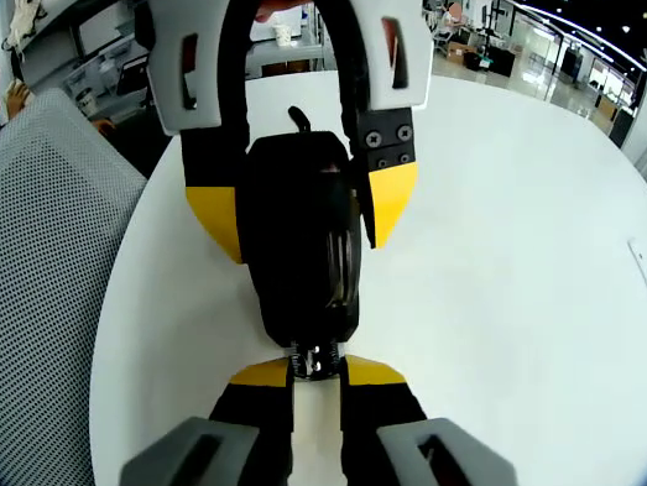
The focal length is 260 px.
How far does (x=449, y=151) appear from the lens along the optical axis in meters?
0.242

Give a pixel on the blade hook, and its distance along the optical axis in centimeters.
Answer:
(313,358), 11.8 centimeters

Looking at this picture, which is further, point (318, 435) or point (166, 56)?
point (318, 435)

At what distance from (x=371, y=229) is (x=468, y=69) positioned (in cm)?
449.6

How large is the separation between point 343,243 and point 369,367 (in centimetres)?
5.1

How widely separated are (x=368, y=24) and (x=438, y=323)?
0.492 ft

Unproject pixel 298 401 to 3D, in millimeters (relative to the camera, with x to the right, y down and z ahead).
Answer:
(-12, 81, 115)

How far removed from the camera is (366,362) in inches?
3.90

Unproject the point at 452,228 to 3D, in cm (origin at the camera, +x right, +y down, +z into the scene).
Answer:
(9.7, -1.1, 18.1)

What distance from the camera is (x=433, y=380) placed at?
119 millimetres

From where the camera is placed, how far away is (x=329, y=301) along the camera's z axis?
99 millimetres

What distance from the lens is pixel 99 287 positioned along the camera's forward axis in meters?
0.163

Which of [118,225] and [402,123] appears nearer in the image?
[402,123]

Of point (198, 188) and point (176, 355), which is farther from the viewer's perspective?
point (176, 355)

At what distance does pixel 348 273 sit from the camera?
9.5cm

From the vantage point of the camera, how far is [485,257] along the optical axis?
164mm

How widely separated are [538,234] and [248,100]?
0.393 metres

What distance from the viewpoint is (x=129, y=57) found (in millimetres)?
657
